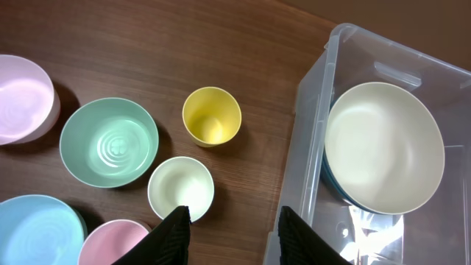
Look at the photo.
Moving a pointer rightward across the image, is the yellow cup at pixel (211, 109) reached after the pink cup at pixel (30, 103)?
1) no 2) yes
2)
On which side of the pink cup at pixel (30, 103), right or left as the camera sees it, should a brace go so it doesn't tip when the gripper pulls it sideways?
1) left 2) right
2)
